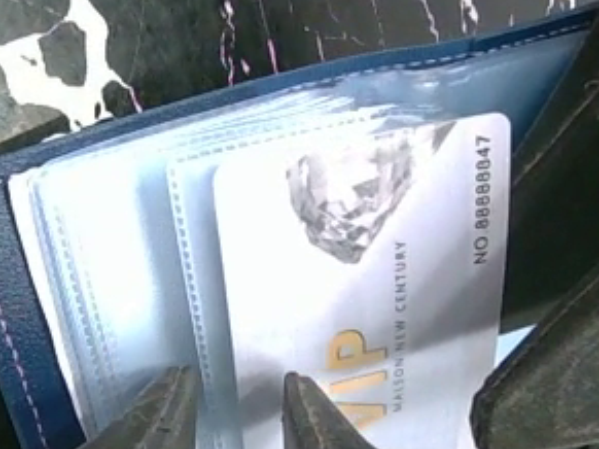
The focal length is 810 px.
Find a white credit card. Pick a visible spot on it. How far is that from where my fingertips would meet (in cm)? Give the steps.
Where the fingertips would meet: at (234, 391), depth ≈ 14.9 cm
White credit card: at (363, 244), depth ≈ 14.5 cm
Forward = object depth - fingertip depth = 14.5 - 14.9 = -0.4 cm
Right of the fingertips ≈ 2.3 cm
Down from the fingertips ≈ -2.7 cm
Total distance = √(forward² + right² + down²) = √((-0.4)² + 2.3² + (-2.7)²) = 3.6 cm
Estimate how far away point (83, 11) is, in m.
0.135
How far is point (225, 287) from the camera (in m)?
0.144
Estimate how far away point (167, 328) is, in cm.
14.7
